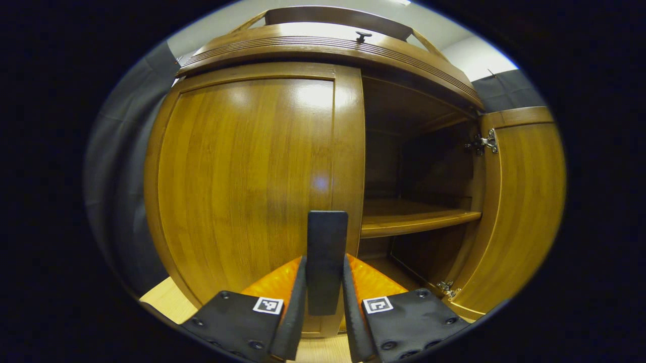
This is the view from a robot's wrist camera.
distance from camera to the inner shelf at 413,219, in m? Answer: 0.200m.
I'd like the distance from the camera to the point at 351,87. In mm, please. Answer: 152mm.
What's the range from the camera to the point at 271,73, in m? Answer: 0.136m.
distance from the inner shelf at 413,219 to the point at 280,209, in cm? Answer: 18.0cm.
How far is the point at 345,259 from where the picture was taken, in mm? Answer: 129mm.
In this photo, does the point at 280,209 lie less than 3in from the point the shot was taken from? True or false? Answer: False.
